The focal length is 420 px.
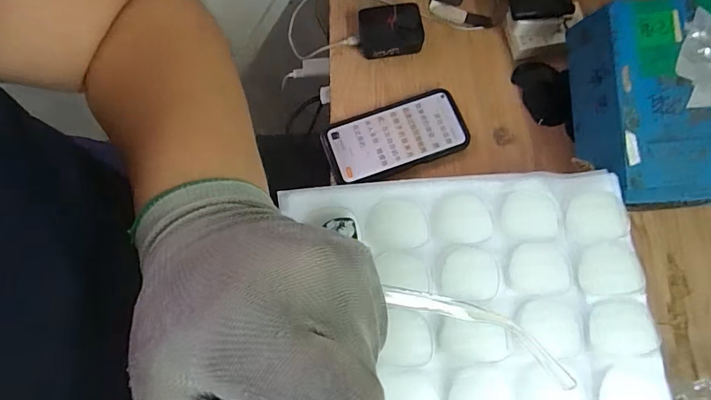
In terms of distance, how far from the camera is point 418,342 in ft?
1.128

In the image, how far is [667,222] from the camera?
0.467 meters

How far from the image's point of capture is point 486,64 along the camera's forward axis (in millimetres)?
530

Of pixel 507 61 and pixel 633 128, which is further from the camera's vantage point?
pixel 507 61

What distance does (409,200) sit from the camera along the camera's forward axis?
1.216 feet

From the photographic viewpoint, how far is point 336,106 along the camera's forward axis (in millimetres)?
520

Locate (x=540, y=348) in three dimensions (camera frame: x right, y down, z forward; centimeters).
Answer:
(14.9, 11.9, 34.0)

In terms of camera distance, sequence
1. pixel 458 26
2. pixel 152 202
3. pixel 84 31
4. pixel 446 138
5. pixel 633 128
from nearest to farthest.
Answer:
pixel 152 202
pixel 84 31
pixel 633 128
pixel 446 138
pixel 458 26

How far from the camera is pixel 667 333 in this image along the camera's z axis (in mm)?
441

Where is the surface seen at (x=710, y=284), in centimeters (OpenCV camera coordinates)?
(38.2, 9.0, 45.2)

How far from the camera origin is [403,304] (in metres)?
0.351

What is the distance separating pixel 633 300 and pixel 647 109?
0.180 metres

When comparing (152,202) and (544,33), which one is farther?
(544,33)

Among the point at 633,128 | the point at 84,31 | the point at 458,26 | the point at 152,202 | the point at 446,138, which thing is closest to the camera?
the point at 152,202

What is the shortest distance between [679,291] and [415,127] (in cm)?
33.5

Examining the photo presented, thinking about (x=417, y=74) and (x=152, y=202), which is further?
(x=417, y=74)

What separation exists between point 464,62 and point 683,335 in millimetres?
387

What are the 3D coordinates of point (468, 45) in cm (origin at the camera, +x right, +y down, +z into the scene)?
(14.6, -19.9, 54.2)

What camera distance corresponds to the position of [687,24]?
15.49 inches

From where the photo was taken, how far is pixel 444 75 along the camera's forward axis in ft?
1.731

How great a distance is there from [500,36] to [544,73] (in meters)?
0.074

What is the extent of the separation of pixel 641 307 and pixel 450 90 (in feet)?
1.009

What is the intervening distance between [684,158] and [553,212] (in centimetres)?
14.4
